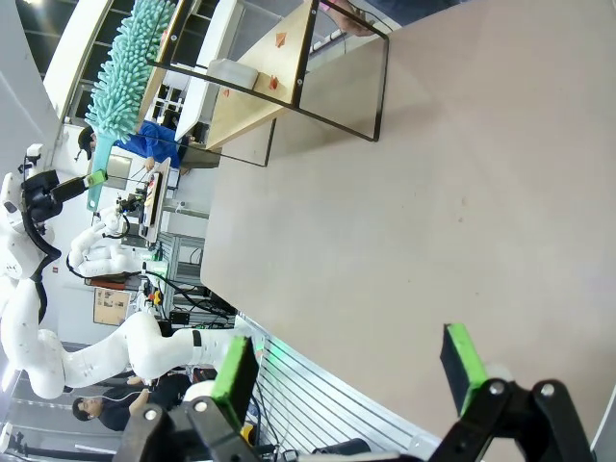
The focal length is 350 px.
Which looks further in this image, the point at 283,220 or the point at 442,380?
the point at 283,220

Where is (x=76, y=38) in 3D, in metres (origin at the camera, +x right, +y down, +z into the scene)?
(-3.130, -2.806, 3.548)

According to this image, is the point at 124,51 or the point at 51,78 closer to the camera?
the point at 124,51

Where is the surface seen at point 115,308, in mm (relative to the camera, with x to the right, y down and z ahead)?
(-1736, 622, 2901)

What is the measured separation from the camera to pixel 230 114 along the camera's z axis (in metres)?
0.616

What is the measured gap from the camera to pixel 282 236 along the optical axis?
0.731 meters

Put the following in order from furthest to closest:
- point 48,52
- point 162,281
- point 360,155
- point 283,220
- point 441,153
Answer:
point 48,52
point 162,281
point 283,220
point 360,155
point 441,153

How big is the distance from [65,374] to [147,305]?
1815mm

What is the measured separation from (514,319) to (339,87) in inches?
20.08

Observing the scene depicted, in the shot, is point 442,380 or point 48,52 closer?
point 442,380

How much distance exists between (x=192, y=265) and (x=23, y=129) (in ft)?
8.309

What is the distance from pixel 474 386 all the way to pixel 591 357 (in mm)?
261

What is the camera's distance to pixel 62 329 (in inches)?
167.74

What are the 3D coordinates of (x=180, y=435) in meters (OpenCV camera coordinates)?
(-0.036, 0.058, 0.089)

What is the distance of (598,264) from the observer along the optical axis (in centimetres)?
23.9

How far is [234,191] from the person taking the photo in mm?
998

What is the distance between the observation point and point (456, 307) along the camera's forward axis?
0.373 m

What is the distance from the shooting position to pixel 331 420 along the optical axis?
69.7 cm

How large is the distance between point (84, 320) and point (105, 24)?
14.323ft

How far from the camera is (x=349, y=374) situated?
0.505m

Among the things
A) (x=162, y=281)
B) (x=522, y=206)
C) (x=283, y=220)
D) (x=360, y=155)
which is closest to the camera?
(x=522, y=206)

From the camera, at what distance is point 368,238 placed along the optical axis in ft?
1.691

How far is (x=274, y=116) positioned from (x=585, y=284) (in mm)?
442
